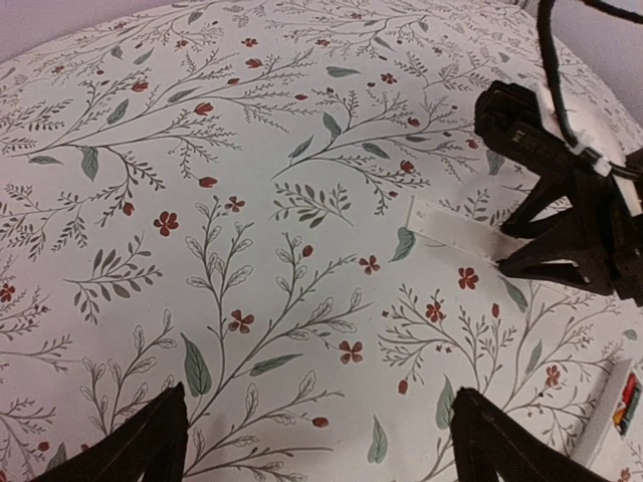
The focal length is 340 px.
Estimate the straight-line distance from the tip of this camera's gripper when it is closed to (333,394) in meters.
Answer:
0.081

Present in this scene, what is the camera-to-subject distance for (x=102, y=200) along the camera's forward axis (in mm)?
202

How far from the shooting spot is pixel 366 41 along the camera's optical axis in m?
0.327

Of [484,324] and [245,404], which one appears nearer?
[245,404]

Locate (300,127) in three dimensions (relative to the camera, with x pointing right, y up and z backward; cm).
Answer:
(-1.4, 8.3, -25.2)

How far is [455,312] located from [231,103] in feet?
0.742

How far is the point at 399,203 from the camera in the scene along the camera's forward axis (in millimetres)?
231

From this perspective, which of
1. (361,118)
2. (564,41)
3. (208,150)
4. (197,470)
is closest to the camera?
(197,470)

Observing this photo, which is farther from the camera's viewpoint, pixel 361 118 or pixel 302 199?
pixel 361 118

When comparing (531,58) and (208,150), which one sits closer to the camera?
(208,150)

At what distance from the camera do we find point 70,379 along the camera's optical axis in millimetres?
148

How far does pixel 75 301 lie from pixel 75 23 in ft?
1.206

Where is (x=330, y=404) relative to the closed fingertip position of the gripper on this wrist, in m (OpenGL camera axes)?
(0.005, -0.036, -0.072)

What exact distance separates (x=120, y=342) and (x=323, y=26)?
357mm

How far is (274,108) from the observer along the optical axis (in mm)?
258

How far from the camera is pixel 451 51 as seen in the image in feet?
1.145

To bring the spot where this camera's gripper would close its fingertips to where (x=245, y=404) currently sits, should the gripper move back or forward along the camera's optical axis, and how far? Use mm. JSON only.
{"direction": "forward", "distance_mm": 67}

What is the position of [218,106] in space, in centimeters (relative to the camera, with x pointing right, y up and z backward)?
(-8.0, 10.4, -25.3)

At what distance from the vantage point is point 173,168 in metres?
0.220

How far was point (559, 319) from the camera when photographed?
20.5cm

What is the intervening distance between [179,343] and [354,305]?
0.100 metres

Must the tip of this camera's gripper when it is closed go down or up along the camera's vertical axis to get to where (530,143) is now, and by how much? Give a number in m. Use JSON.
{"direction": "up", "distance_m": 0.092}

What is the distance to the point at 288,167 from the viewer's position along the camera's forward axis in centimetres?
23.2

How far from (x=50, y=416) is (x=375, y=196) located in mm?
250

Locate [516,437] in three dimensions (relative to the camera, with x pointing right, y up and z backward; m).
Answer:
(0.046, -0.047, -0.061)

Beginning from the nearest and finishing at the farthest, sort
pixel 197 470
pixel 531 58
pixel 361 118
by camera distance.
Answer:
1. pixel 197 470
2. pixel 361 118
3. pixel 531 58

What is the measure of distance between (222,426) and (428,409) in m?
0.112
